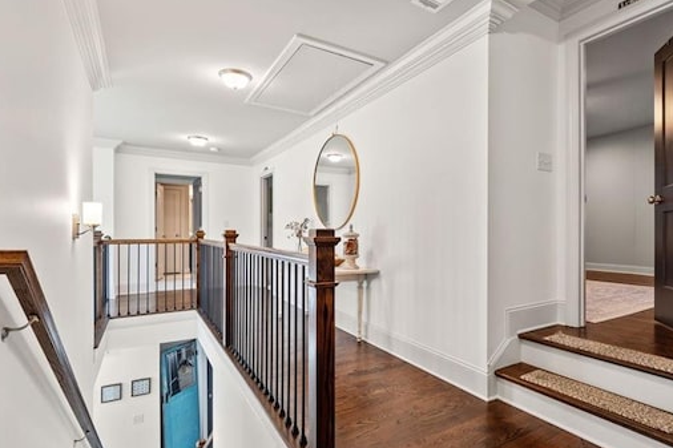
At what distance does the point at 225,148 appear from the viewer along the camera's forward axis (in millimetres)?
6301

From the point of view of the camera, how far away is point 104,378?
583 centimetres

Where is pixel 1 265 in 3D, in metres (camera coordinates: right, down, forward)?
(-0.87, 0.11, 1.04)

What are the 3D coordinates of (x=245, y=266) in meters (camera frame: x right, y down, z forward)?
(-0.70, 0.34, 2.91)

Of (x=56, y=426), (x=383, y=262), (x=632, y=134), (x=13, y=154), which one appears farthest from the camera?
(x=632, y=134)

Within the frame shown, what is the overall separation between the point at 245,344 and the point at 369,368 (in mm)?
998

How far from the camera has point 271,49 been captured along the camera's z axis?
9.64ft

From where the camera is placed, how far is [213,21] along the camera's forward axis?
2.58m

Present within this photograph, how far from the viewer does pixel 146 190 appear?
633 cm

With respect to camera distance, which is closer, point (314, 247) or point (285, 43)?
point (314, 247)

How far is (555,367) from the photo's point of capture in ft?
7.02

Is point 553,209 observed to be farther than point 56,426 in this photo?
Yes

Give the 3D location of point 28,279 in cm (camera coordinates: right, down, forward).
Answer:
(-91, 17, 116)

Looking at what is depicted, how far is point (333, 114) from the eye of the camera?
13.6 ft

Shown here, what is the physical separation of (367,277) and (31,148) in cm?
253

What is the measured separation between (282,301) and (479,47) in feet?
6.73

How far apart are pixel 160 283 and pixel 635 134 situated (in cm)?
824

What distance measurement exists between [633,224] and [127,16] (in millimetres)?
6647

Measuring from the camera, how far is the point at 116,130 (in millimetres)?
5344

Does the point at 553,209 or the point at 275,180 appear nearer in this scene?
the point at 553,209

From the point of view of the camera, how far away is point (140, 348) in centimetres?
604

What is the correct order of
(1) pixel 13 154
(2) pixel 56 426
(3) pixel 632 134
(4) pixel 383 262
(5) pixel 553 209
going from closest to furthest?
(1) pixel 13 154 < (2) pixel 56 426 < (5) pixel 553 209 < (4) pixel 383 262 < (3) pixel 632 134

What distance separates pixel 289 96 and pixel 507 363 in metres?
3.18
